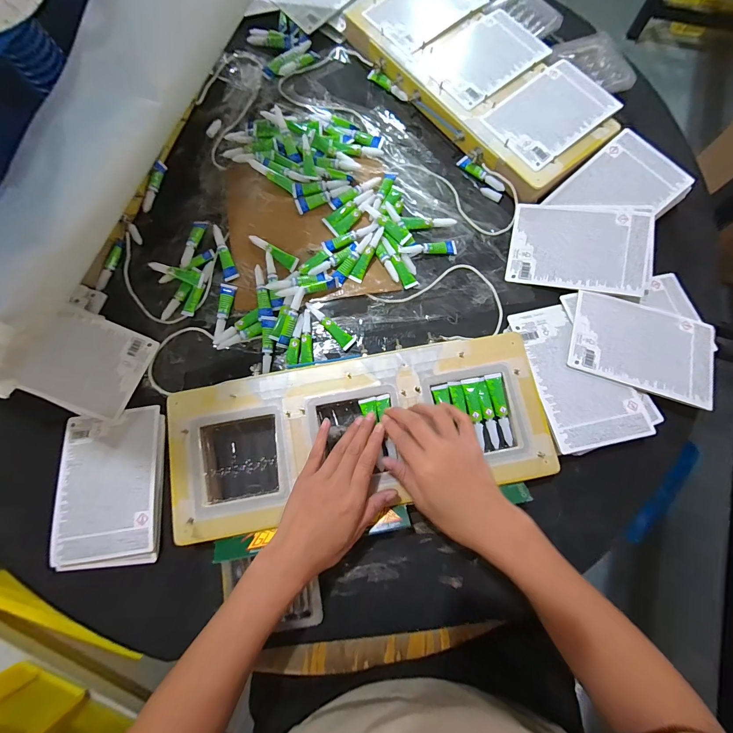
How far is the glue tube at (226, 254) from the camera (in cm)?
47.1
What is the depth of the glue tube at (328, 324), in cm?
44.4
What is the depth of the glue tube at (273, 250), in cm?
46.5
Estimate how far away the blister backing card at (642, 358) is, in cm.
41.8
